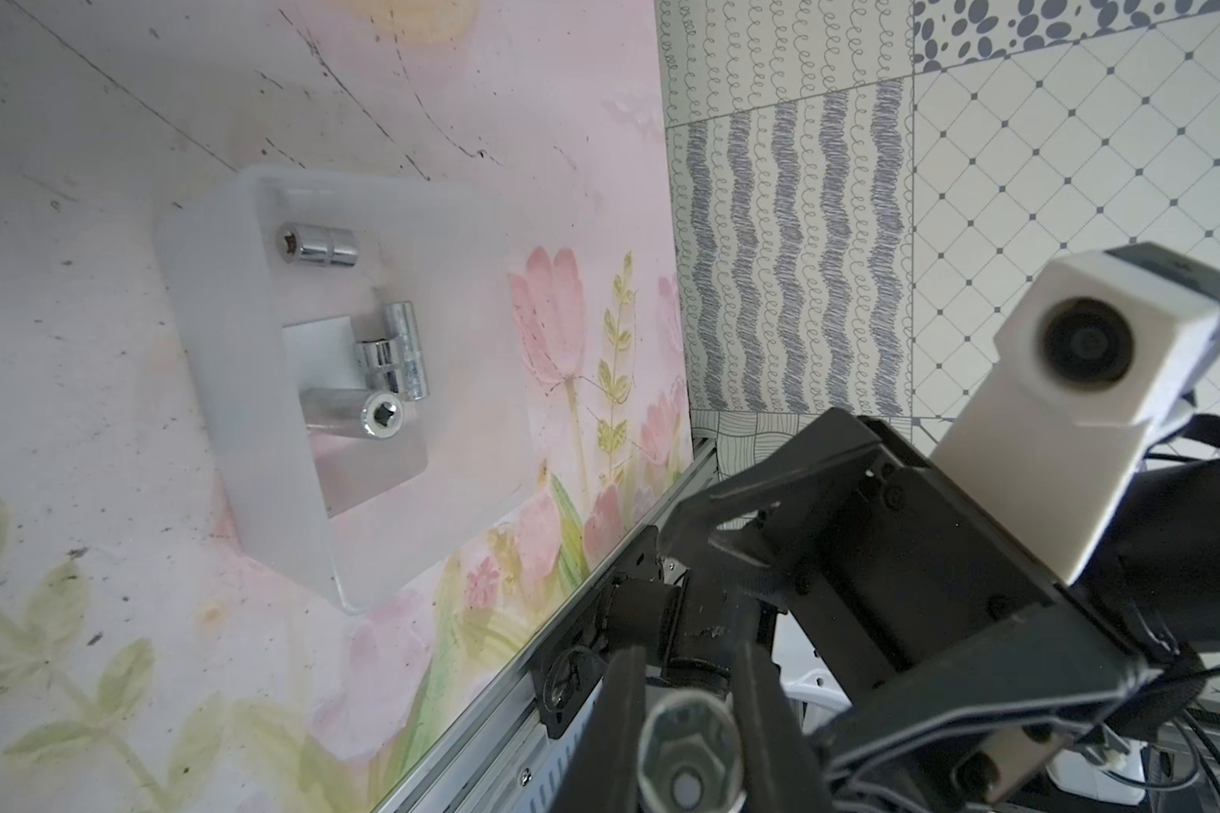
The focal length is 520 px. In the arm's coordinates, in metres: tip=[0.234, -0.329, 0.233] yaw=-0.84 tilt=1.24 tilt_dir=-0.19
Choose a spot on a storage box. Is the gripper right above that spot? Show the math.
Storage box: pixel (227, 384)
Going straight down, the gripper lands at: (111, 579)
Offset right in the picture ≈ 0.011 m
Offset up in the picture ≈ 0.064 m
Picture right, in the arm's axes = (cos(yaw), sin(yaw)) = (cos(-0.84), sin(-0.84)) = (0.667, -0.745)
Picture up, in the arm's axes = (-sin(yaw), cos(yaw)) = (0.745, 0.667)
Move = offset right × picture right + offset up × picture up = 0.011 × (0.667, -0.745) + 0.064 × (0.745, 0.667) = (0.055, 0.034) m
New position = tip + move = (0.234, -0.329) + (0.055, 0.034) = (0.289, -0.295) m
Length of the move = √(0.055² + 0.034²) = 0.065 m
Lined up (within 0.02 m)? 0.065 ≥ 0.02, so no
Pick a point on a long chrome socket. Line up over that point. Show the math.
Long chrome socket: pixel (689, 768)
Going straight down, the gripper lands at: (111, 579)
Offset right in the picture ≈ -0.025 m (as if seen from straight overhead; perspective puts the point's pixel right of the landing spot)
Offset up in the picture ≈ -0.001 m
Picture right, in the arm's axes = (cos(yaw), sin(yaw)) = (cos(-0.84), sin(-0.84)) = (0.667, -0.745)
Picture up, in the arm's axes = (-sin(yaw), cos(yaw)) = (0.745, 0.667)
Move = offset right × picture right + offset up × picture up = -0.025 × (0.667, -0.745) + (-0.001) × (0.745, 0.667) = (-0.017, 0.018) m
New position = tip + move = (0.234, -0.329) + (-0.017, 0.018) = (0.217, -0.311) m
Length of the move = √((-0.017)² + 0.018²) = 0.025 m
Lined up already (within 0.02 m)? 0.025 ≥ 0.02, so no
